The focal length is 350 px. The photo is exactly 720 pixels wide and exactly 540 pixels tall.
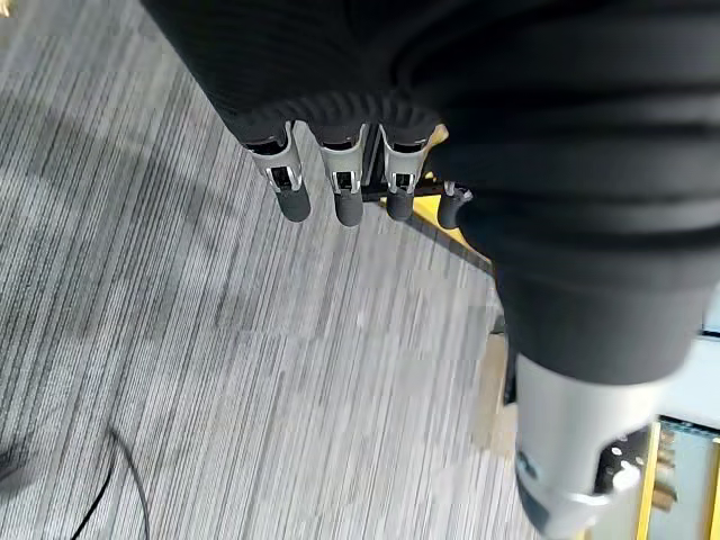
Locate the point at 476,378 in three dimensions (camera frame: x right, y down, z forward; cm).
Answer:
(38.4, 31.3, 124.8)

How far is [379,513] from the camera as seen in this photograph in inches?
38.11

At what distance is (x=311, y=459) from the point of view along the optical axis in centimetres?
78.5

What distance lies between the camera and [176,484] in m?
0.59

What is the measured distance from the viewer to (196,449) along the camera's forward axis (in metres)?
0.61

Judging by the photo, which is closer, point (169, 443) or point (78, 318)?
point (78, 318)

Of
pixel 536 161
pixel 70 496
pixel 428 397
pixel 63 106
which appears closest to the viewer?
pixel 536 161

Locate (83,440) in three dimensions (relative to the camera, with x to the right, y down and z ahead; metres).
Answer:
(-0.399, 0.211, 0.495)

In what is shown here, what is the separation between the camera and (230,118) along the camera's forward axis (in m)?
0.09

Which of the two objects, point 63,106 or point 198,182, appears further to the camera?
point 198,182

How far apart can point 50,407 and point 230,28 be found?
1.968 ft

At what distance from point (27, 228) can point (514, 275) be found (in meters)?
0.58

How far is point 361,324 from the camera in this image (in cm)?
83.8

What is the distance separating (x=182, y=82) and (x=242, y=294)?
0.33m

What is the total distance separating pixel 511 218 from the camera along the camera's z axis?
0.202 feet

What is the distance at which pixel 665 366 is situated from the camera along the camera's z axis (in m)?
0.06

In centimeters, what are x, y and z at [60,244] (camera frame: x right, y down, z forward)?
(-39.4, -5.8, 45.1)

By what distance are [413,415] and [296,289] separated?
0.56m

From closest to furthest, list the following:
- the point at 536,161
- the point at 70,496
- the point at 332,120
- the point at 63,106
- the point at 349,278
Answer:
the point at 536,161, the point at 332,120, the point at 63,106, the point at 70,496, the point at 349,278

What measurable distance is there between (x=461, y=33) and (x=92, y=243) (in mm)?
570

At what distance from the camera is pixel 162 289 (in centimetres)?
53.9

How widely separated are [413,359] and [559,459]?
36.41 inches

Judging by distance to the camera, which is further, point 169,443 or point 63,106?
point 169,443
